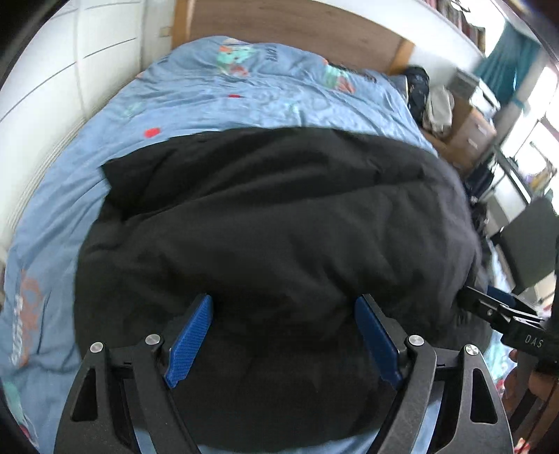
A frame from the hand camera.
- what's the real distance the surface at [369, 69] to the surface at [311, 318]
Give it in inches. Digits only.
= 62.3
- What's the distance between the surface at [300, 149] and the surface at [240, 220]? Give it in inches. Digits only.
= 2.5
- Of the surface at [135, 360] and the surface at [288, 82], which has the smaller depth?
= surface at [135, 360]
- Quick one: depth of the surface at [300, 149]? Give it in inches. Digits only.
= 5.4
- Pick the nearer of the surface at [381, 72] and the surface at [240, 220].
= surface at [240, 220]
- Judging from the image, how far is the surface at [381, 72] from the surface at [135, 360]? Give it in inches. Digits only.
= 66.8
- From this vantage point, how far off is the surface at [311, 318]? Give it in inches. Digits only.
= 4.4
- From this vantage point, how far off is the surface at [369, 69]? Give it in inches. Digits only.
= 40.1
